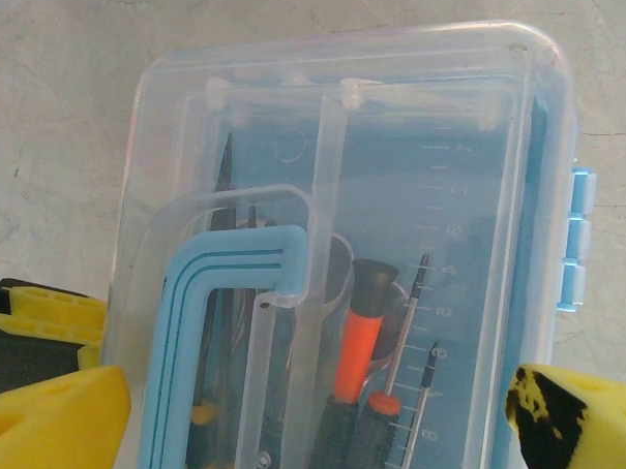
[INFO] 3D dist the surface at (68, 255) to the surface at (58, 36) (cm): 20.0
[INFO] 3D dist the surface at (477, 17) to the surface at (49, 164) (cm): 35.5
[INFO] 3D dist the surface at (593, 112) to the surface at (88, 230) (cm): 35.2
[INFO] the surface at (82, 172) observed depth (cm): 33.8
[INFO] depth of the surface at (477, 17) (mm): 219
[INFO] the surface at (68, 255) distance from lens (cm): 33.8
